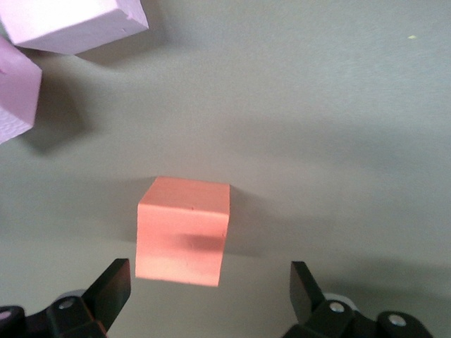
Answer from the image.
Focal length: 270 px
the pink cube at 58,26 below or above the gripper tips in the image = above
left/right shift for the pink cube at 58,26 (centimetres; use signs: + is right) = -8.2
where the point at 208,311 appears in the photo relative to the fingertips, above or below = below
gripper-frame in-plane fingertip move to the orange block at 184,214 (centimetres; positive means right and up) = -1.9, 3.2
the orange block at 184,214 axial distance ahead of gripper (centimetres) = 2.1
